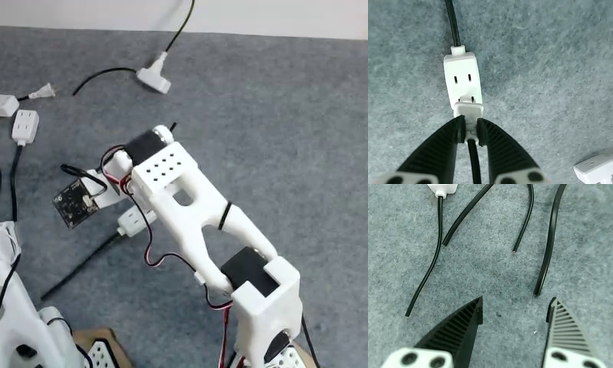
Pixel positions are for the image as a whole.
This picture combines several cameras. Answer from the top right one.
Is pixel x=422, y=139 nearer to the camera than the white outlet socket at x=462, y=78, or the other way round?
Answer:
The white outlet socket at x=462, y=78
How much farther off is pixel x=397, y=152 than pixel x=469, y=121?
Answer:
Approximately 6.6 cm
Compute the depth difference, pixel x=521, y=94 minus pixel x=429, y=41.
Answer:
Approximately 6.1 cm
Let me know the depth of pixel x=489, y=34.
Answer:
Approximately 18.1 cm
